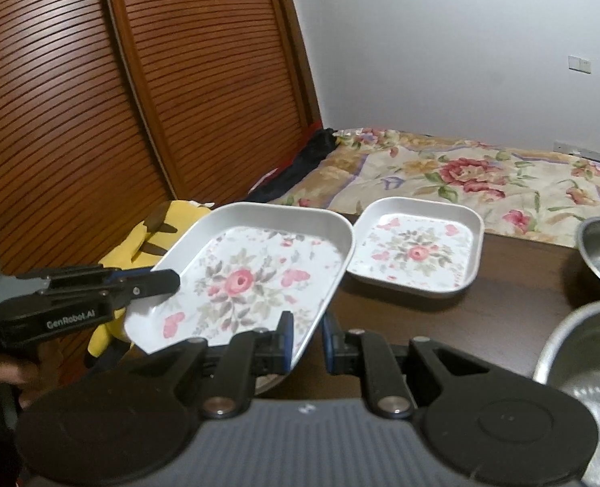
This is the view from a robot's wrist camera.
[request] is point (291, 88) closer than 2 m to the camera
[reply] yep
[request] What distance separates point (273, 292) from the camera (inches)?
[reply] 7.1
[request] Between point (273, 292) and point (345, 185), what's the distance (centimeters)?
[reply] 89.2
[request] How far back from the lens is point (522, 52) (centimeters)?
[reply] 113.2
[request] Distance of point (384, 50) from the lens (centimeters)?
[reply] 164.4
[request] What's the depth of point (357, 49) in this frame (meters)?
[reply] 1.735
